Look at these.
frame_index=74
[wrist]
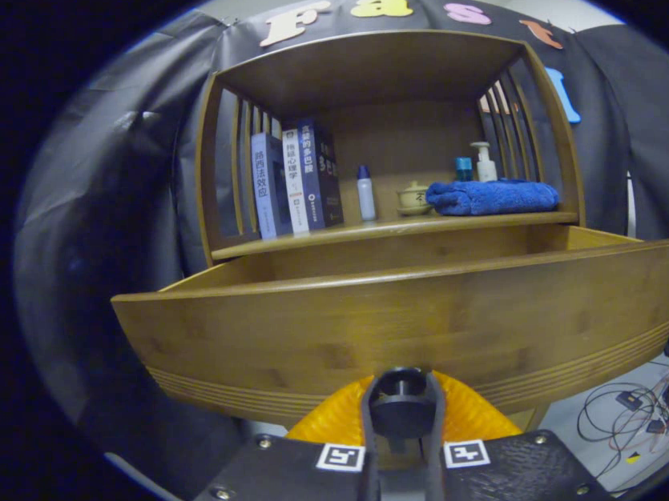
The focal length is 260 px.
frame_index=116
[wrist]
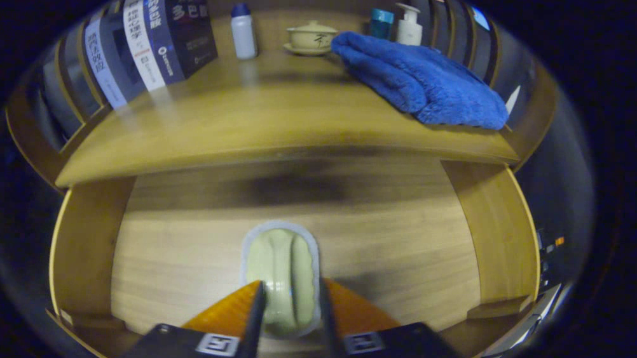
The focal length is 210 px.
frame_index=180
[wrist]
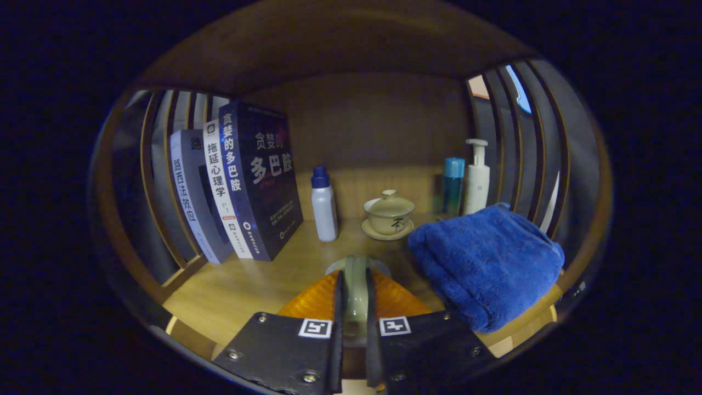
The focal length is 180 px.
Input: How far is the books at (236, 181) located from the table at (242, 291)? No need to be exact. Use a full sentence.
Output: The table at (242, 291) lies at a distance from the books at (236, 181) of about 0.16 m.
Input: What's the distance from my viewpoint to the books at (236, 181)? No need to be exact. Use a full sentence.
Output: From where the picture was taken, the books at (236, 181) are about 0.19 m away.
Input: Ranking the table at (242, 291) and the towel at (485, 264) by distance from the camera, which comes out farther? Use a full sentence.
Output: Of the pair the table at (242, 291) and the towel at (485, 264), the one farther out is the table.
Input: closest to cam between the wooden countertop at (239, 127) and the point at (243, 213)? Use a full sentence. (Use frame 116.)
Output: Between the point at (243, 213) and the wooden countertop at (239, 127), the nearer to the camera turns out to be the wooden countertop at (239, 127).
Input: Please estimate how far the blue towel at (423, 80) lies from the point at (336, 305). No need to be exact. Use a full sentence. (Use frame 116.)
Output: The distance separating the blue towel at (423, 80) and the point at (336, 305) is roughly 0.19 m.
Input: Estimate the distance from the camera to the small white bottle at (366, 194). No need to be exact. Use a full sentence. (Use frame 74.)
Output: The small white bottle at (366, 194) lies at roughly 0.55 m from the camera.
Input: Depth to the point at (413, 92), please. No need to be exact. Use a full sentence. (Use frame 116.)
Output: The camera sees the point at (413, 92) at a depth of 0.14 m.
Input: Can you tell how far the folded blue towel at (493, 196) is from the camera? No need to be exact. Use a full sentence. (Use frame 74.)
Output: The folded blue towel at (493, 196) appears at a camera distance of 0.30 m.
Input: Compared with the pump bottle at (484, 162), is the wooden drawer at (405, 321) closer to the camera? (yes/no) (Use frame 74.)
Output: yes
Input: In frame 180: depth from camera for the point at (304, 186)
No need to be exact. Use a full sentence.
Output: Seen from the camera, the point at (304, 186) lies at a depth of 0.36 m.
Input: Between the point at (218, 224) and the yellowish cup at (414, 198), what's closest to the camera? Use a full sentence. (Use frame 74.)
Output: Depth-wise, of the point at (218, 224) and the yellowish cup at (414, 198), the nearer is the point at (218, 224).
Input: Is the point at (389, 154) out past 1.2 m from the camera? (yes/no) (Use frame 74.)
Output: no
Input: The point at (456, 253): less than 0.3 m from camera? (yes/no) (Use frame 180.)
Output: yes
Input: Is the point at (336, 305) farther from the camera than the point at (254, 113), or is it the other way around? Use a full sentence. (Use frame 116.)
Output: Of the point at (336, 305) and the point at (254, 113), the more distant from the viewpoint is the point at (254, 113).
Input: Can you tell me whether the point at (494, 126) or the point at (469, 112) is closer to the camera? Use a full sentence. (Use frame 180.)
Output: Of the point at (469, 112) and the point at (494, 126), the one nearer the lens is the point at (494, 126).
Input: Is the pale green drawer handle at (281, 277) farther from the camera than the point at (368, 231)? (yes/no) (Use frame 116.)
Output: no
